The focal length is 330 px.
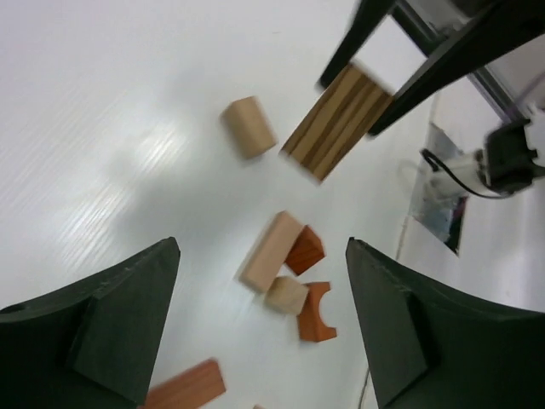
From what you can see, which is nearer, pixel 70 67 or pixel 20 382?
pixel 20 382

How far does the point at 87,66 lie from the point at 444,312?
0.354 meters

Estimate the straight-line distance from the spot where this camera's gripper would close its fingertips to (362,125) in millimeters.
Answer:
80

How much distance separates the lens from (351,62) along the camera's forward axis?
160 millimetres

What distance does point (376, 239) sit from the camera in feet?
1.520

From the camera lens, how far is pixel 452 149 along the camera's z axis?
24.34 inches

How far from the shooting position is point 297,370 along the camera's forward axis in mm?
356

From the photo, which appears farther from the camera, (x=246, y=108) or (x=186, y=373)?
(x=246, y=108)

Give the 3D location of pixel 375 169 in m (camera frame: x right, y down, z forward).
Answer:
(0.147, -0.053, 0.494)

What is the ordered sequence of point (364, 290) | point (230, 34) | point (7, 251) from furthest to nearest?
point (230, 34)
point (7, 251)
point (364, 290)

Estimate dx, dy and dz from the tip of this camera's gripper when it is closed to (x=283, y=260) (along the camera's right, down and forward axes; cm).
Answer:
(1.6, 4.1, 21.2)

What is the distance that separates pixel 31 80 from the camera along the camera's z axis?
0.926 ft

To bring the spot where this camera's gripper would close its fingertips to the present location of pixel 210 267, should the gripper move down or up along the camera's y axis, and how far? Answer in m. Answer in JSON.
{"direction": "down", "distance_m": 0.044}

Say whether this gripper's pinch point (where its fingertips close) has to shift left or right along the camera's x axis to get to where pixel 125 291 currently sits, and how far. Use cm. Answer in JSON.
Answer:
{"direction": "left", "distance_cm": 3.8}

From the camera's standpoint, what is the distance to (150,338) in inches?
4.58

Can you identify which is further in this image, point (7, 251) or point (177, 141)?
point (177, 141)

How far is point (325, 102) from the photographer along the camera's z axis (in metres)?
0.169

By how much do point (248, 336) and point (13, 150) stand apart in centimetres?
26.4

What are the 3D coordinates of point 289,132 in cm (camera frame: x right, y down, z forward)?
(1.7, -9.1, 42.0)

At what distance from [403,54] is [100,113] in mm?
532

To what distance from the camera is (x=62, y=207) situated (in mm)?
274

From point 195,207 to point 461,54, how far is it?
0.262 m

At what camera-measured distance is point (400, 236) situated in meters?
0.492

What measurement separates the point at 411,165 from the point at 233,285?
1.201 ft

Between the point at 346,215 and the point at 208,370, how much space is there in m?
0.251

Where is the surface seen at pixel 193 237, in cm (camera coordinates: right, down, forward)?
(-8.1, 3.2, 32.8)

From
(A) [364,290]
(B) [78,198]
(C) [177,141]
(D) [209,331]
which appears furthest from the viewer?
(C) [177,141]
